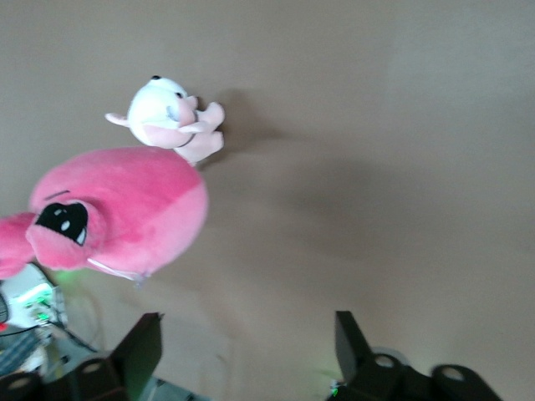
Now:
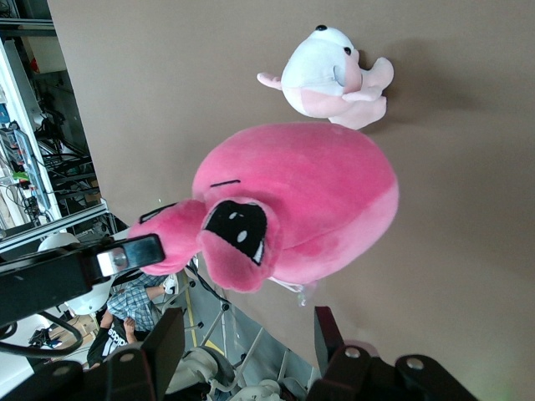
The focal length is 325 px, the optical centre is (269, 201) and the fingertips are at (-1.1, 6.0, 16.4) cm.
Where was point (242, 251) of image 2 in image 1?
[66, 235]
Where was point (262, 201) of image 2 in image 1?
[85, 201]
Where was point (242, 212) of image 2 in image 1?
[65, 209]
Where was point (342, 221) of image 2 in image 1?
[155, 213]
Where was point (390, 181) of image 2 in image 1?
[195, 183]
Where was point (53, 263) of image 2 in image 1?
out of view
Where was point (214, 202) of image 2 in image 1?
[43, 207]
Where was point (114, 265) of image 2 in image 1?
out of view
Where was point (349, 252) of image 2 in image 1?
[168, 238]
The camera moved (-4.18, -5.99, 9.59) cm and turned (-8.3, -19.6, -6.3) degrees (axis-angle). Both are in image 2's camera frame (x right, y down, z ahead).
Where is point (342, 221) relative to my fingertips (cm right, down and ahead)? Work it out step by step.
Match in image 1: (155, 213)
Lens distortion: small
With the camera's turn undone = (155, 213) rotated by (8.3, 19.6, 6.3) degrees = (272, 160)
Shift in x = 272 − 342 = -70 px
Pixels from centre = 272 − 269 = 3 px
Depth = (focal length × move right − pixels from centre × move ahead) / shift = (325 × (-4.18) − 3 × 9.59) / (-70) = (-1358.5 − 28.77) / (-70) = -1387.27 / (-70) = 19.8 cm
Right of the camera = (x − centre x) × depth / focal length = (342 − 269) × 19.8 / 325 = 4.4 cm
Down from the camera = (y − centre y) × depth / focal length = (221 − 201) × 19.8 / 325 = 1.2 cm
Offset = (right, down, depth) − fingertips = (4.4, 1.2, 19.8) − (-1.1, 6.0, 16.4) = (5.5, -4.8, 3.4) cm
If I closed now, would that point be between the fingertips? no
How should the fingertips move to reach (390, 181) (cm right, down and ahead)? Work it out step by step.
Match in image 1: (195, 183)
Lens distortion: small
With the camera's turn undone = (195, 183) rotated by (8.3, 19.6, 6.3) degrees = (312, 133)
Shift in x = 312 − 390 = -78 px
Pixels from centre = 312 − 269 = 43 px
Depth = (focal length × move right − pixels from centre × move ahead) / shift = (325 × (-4.18) − 43 × 9.59) / (-78) = (-1358.5 − 412.37) / (-78) = -1770.87 / (-78) = 22.7 cm
Right of the camera = (x − centre x) × depth / focal length = (390 − 269) × 22.7 / 325 = 8.5 cm
Down from the camera = (y − centre y) × depth / focal length = (181 − 201) × 22.7 / 325 = -1.4 cm
Offset = (right, down, depth) − fingertips = (8.5, -1.4, 22.7) − (-1.1, 6.0, 16.4) = (9.6, -7.4, 6.3) cm
If I closed now, would that point be between the fingertips? no
